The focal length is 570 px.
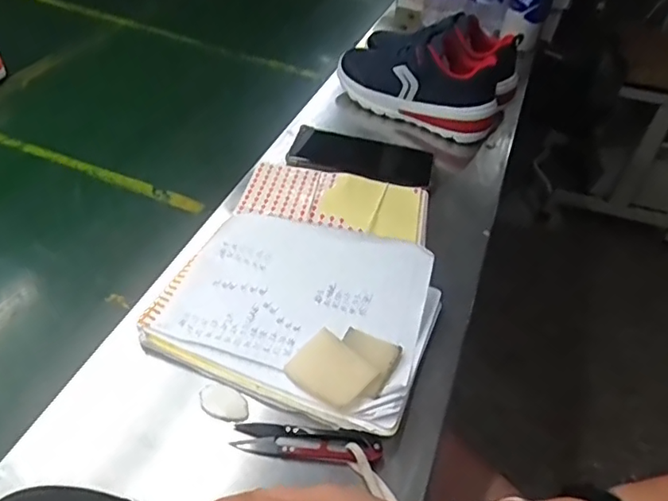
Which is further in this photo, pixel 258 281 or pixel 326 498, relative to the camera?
pixel 258 281

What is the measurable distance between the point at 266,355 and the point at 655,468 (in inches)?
50.96

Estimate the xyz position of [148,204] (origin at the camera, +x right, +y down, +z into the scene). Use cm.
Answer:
(-20.2, -5.0, 61.6)

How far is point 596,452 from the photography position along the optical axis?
4.400 ft

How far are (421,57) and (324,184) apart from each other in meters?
0.21

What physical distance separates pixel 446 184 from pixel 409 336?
0.892ft

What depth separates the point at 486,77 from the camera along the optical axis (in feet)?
2.18

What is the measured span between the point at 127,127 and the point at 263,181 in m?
0.30

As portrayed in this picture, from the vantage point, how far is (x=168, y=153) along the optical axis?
804 mm

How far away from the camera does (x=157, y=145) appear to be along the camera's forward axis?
802 millimetres

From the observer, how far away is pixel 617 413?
142.7cm

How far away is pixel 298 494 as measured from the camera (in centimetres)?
28.8

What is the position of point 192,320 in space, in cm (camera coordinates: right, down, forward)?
(-11.3, 5.7, 45.4)

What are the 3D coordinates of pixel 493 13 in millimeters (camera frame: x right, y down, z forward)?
(275, -410, 976)

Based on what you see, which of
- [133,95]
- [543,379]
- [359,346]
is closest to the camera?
[359,346]

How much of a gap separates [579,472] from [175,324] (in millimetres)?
1177

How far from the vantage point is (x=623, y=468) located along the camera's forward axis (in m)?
1.32

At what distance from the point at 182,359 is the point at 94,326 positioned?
163 mm

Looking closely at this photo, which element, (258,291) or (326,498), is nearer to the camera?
(326,498)

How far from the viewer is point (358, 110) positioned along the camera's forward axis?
0.76 metres

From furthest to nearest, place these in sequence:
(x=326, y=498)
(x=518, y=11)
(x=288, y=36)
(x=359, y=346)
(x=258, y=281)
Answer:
(x=288, y=36), (x=518, y=11), (x=258, y=281), (x=359, y=346), (x=326, y=498)

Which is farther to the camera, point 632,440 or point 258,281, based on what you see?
point 632,440

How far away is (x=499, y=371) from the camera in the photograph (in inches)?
54.07
